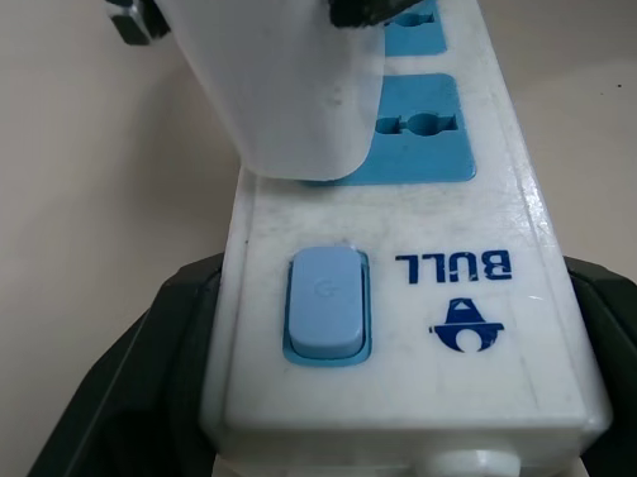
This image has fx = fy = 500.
Prompt: is the camera less than 0.09 meters away from point (356, 365)
Write 1 for yes and 0 for no.
Response: 1

Prompt: is the camera less than 0.2 meters away from point (208, 339)
Write 1 for yes and 0 for no.
Response: 1

Prompt: is the camera less than 0.05 meters away from point (414, 171)
Write 1 for yes and 0 for no.
Response: 0

